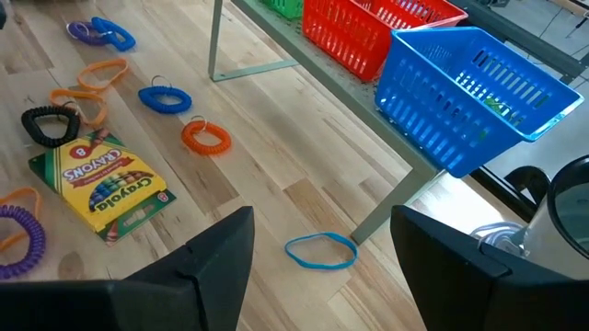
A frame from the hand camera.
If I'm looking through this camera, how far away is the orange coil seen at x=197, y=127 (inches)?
14.2 inches
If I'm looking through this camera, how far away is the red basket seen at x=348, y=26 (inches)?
10.0 inches
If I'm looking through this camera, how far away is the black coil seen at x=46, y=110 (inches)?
12.3 inches
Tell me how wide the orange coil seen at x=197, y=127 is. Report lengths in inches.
2.2 inches
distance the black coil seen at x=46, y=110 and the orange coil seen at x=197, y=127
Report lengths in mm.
155 millimeters
